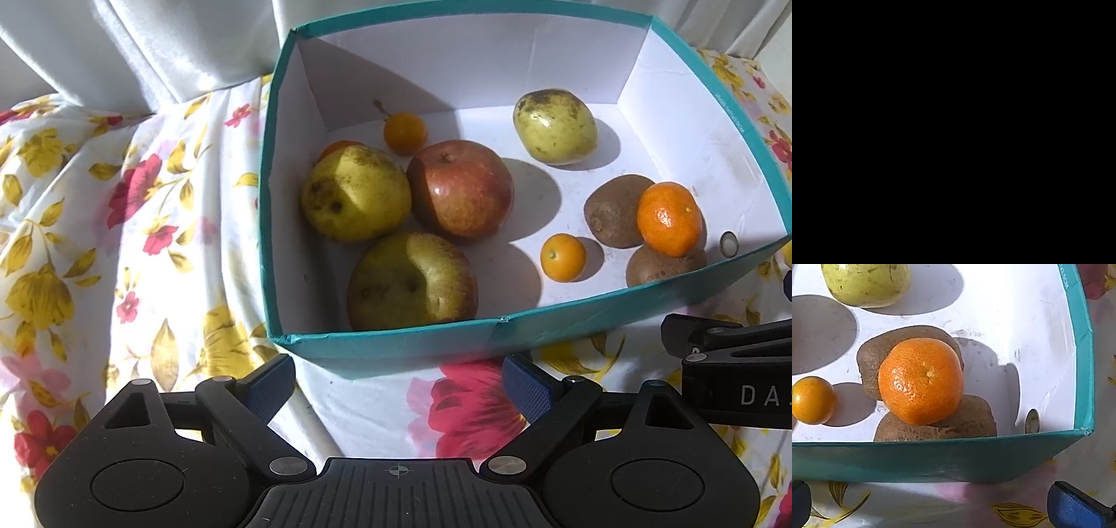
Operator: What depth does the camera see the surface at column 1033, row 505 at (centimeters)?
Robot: 22.7 cm.
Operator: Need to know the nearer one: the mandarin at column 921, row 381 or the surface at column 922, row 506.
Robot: The mandarin at column 921, row 381.
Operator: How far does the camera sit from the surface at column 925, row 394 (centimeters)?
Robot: 17.8 cm.
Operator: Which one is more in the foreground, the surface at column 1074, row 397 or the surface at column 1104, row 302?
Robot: The surface at column 1074, row 397.
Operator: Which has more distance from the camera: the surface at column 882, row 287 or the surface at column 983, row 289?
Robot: The surface at column 983, row 289.
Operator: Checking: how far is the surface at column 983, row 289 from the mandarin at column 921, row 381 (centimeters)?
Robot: 13.8 cm.
